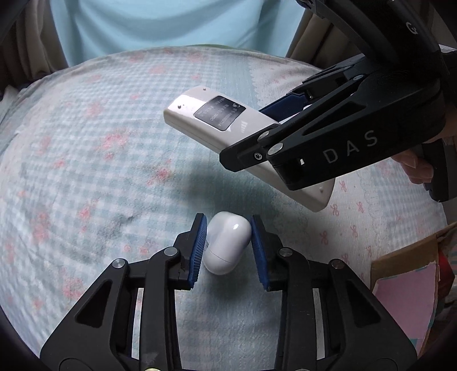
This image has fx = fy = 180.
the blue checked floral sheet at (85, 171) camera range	16 cm
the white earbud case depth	9 cm
